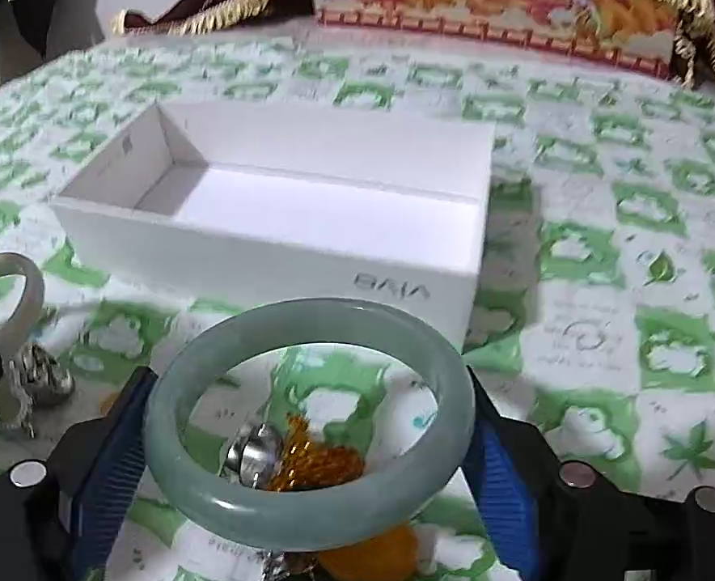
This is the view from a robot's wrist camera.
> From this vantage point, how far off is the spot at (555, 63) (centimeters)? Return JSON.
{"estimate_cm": 40.0}
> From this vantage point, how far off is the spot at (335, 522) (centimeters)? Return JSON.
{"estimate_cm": 7.5}
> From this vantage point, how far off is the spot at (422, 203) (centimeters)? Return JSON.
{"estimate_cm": 24.6}
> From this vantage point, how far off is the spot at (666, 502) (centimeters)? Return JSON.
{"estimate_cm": 7.5}
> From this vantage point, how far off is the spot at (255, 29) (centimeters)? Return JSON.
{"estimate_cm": 51.8}
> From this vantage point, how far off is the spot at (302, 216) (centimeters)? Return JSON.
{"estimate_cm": 24.2}
